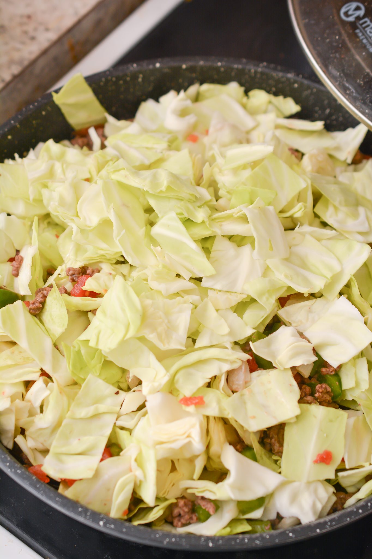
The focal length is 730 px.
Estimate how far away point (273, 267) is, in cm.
44.6
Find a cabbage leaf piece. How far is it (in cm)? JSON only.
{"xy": [84, 431], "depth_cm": 41.7}
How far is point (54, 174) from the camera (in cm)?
50.8
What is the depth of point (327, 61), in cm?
48.0
